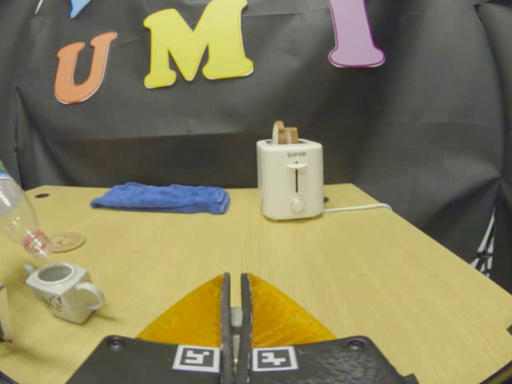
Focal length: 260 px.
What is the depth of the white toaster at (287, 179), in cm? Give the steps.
Real size: about 12.9 cm
Opposite edges: (257, 180), (322, 179)
Apparent size = sqrt((322 - 257)^2 + (180 - 179)^2) = 65 px
Distance from the camera = focal length * real size / apparent size = 260 * 12.9 / 65 = 51.6 cm
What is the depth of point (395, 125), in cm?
61.0
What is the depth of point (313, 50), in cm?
62.1
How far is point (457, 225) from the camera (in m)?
0.537
